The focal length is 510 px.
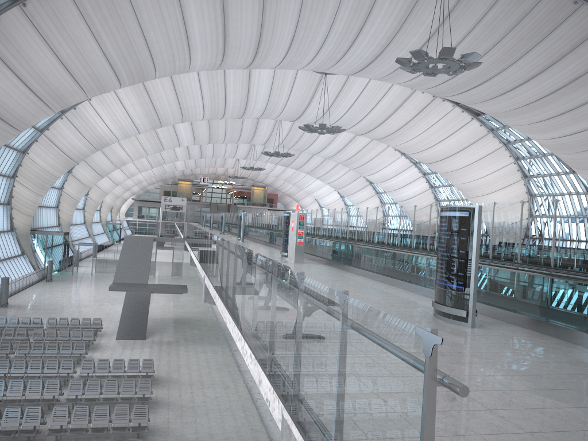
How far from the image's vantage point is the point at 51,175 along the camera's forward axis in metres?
44.7

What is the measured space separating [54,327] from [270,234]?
485 inches

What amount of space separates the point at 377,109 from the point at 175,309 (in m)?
26.3

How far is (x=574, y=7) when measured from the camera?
27085 millimetres

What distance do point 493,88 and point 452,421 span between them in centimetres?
3385

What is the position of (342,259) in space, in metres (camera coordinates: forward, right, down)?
(17.05, 1.62, 1.30)

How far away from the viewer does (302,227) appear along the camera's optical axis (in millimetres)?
18308

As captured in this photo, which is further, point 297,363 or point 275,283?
point 275,283

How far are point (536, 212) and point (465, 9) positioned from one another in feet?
68.6

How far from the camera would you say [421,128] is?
4951cm

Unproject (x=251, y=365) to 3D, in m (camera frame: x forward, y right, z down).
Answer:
(5.61, -0.47, 1.60)

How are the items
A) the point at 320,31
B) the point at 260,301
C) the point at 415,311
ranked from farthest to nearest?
the point at 320,31
the point at 415,311
the point at 260,301

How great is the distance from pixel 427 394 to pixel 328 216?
22.0 m

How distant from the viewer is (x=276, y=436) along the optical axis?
50.9 ft

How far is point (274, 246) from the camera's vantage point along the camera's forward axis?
90.3 feet

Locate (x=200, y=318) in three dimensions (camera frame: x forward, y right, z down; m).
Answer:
(32.28, -5.95, 6.21)

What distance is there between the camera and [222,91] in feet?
144

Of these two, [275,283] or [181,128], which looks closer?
[275,283]

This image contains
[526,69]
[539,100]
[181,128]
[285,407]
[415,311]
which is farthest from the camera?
[181,128]

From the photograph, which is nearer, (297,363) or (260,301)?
(297,363)

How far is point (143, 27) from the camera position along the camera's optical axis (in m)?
25.5

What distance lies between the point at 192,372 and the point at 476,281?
52.0ft

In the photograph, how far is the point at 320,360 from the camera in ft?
10.3
